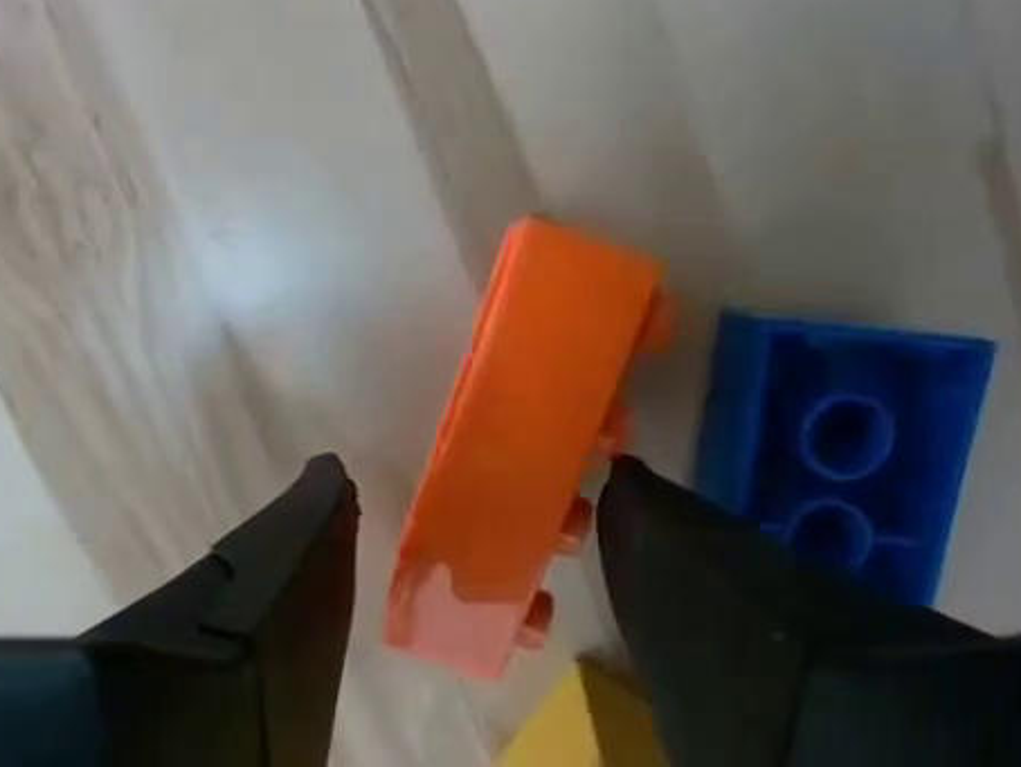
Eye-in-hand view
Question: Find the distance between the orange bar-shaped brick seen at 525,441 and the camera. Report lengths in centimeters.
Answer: ~10.2 cm

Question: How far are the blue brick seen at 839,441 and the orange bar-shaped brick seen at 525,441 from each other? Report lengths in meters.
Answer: ~0.046 m

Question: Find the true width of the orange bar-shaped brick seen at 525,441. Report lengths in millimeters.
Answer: ~21 mm

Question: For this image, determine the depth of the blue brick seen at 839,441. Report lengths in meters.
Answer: ~0.104 m

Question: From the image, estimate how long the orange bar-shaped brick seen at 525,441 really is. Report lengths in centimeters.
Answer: ~6.7 cm

